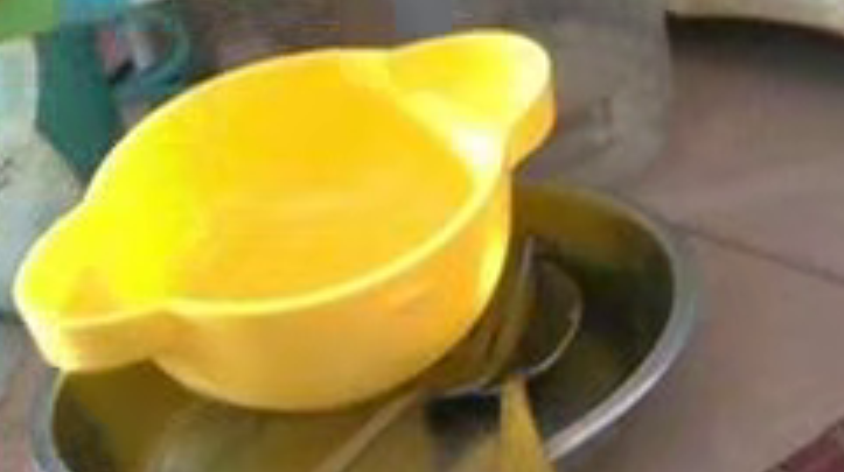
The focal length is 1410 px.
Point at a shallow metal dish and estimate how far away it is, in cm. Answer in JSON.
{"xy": [141, 459], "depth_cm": 33.9}
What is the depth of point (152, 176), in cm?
36.0
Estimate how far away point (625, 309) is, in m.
0.336
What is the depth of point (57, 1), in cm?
29.3
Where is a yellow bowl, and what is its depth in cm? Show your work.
Position in the image: (288, 239)
Opposite edges: (22, 267), (508, 206)
Span in pixels = √((508 - 22)² + (267 - 206)²) = 490 px
True span ≈ 11.4 cm
Depth = focal length · true span / span in pixels = 1410 · 11.4 / 490 = 32.8 cm
